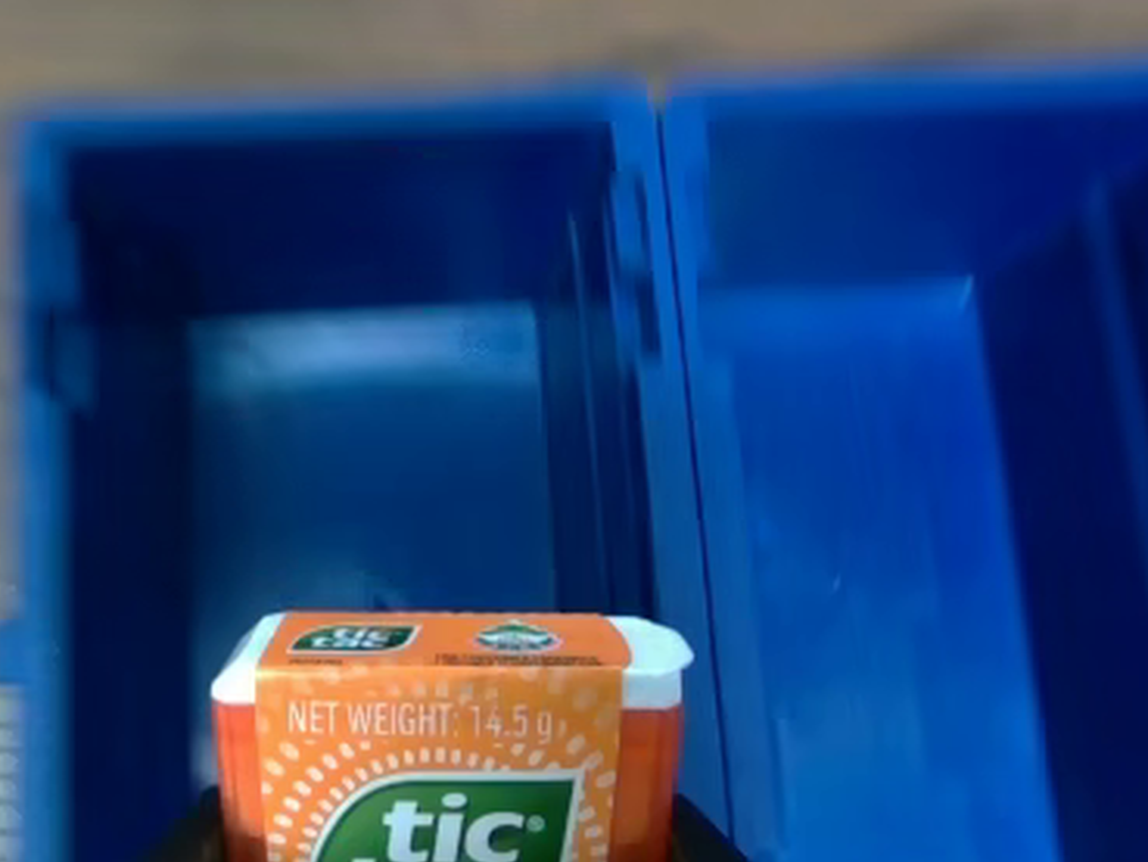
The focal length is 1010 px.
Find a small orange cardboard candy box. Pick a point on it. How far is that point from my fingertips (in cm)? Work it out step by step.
Where the fingertips would meet: pixel (428, 858), depth ≈ 9.6 cm
Small orange cardboard candy box: pixel (443, 742), depth ≈ 7.4 cm
Forward = object depth − fingertip depth = 7.4 − 9.6 = -2.2 cm
Right of the fingertips ≈ 0.1 cm
Down from the fingertips ≈ -1.7 cm
Distance = √(forward² + right² + down²) = √((-2.2)² + 0.1² + (-1.7)²) = 2.8 cm
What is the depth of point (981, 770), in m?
0.214
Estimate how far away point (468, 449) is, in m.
0.224
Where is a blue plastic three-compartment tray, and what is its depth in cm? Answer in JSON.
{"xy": [900, 374], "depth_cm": 22.8}
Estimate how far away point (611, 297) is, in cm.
15.6
